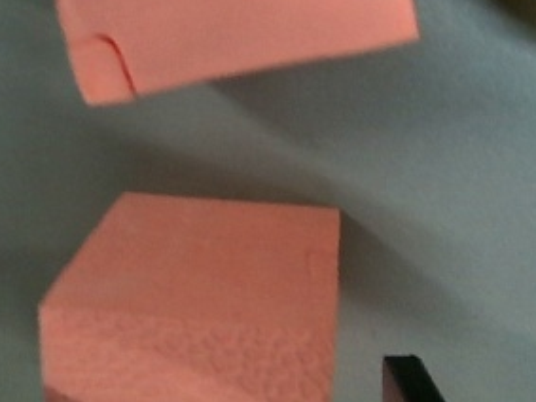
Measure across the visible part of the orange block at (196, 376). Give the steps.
Real size ≈ 5.4 cm
Edge pixels: (44, 372), (330, 380)
Size in pixels = √((330 - 44)² + (380 - 372)²) = 286 px
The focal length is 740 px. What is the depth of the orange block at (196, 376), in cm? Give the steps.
Depth = focal length × real size / size in pixels = 740 × 5.4 / 286 = 14.0 cm
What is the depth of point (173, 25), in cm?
12.9
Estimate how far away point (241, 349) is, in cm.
13.1
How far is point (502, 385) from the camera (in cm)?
19.3
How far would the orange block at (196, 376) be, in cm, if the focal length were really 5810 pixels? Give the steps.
Depth = focal length × real size / size in pixels = 5810 × 5.4 / 286 = 109.7 cm
